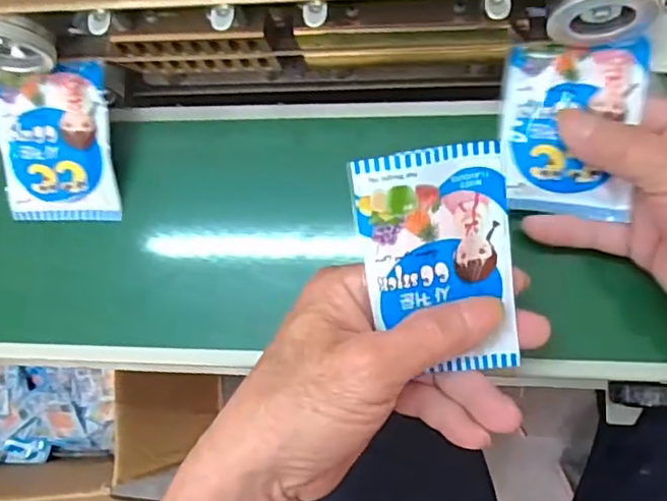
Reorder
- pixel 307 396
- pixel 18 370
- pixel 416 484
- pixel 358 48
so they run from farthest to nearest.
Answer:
1. pixel 18 370
2. pixel 416 484
3. pixel 358 48
4. pixel 307 396

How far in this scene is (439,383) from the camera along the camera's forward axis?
0.281 metres

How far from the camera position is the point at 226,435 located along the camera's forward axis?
0.250 m

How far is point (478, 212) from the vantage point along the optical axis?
264 mm

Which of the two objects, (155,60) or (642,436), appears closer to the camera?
(155,60)

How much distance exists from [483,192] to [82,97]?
0.752 ft

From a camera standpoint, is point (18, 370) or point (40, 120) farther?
point (18, 370)

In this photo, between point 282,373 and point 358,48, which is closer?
point 282,373

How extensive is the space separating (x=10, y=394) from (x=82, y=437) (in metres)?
0.138

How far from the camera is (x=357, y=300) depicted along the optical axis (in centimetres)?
26.6

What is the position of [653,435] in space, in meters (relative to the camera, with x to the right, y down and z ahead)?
(0.259, 0.150, 0.490)

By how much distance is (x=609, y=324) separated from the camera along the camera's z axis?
390 mm

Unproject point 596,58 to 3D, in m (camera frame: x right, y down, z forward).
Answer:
(0.130, -0.094, 0.299)

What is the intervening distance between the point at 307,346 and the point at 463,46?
0.594 feet

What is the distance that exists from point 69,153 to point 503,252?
0.811ft

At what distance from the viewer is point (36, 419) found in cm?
97.8

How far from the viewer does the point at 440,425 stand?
27.9 cm

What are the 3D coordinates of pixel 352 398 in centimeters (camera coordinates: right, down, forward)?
(0.7, 5.6, 23.3)

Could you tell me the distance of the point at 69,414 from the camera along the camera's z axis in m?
0.931

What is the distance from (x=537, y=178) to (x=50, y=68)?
0.263m

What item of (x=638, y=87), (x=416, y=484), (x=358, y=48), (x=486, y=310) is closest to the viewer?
(x=486, y=310)

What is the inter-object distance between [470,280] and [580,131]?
91 mm

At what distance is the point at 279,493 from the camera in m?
0.255
